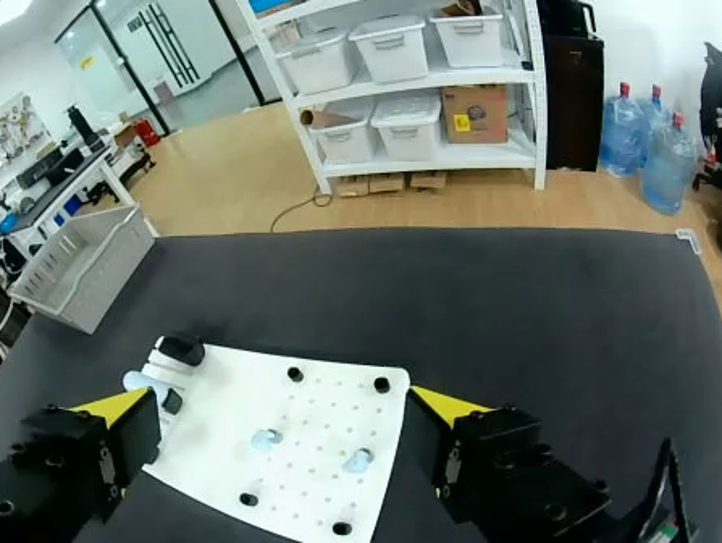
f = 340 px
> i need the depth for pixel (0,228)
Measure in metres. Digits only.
1.27
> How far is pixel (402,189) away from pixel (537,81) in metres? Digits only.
0.89
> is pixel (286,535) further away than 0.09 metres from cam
Yes.
